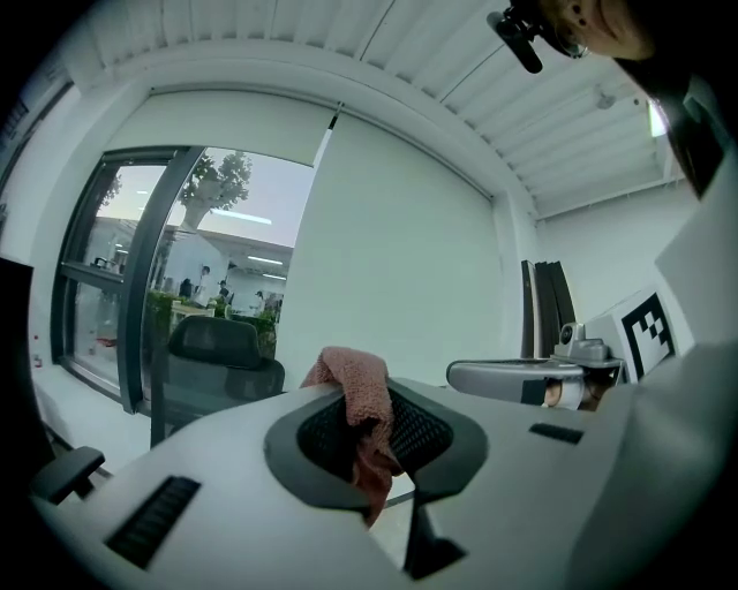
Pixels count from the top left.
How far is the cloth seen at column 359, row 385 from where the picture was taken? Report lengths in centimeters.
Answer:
Its depth is about 8.5 centimeters.
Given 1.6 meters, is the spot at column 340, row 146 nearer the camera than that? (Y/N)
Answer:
Y
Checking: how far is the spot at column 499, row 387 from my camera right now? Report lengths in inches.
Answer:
Its depth is about 4.2 inches.
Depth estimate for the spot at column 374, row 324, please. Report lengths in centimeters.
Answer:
It's about 89.4 centimeters away.
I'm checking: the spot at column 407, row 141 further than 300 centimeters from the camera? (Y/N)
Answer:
N
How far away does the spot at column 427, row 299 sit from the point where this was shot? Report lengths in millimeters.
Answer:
It's roughly 1053 millimeters from the lens.
